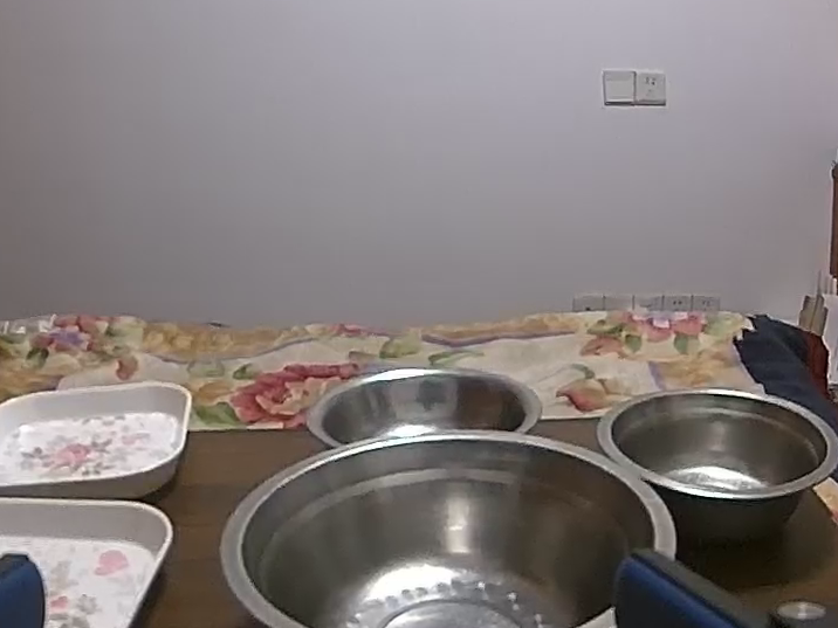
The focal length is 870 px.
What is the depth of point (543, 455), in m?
0.367
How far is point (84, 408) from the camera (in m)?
0.580
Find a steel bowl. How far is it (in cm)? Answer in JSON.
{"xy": [444, 573], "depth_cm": 37.4}
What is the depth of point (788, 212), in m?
2.036
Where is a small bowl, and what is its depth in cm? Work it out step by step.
Location: (391, 405)
Edge pixels: (309, 411), (536, 395)
Apparent size = sqrt((536 - 309)**2 + (411 - 395)**2) = 228 px
True size ~ 12.6 cm
Distance from the camera = focal length * true size / apparent size = 870 * 12.6 / 228 = 48.1 cm
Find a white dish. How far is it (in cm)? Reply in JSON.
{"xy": [86, 441], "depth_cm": 54.0}
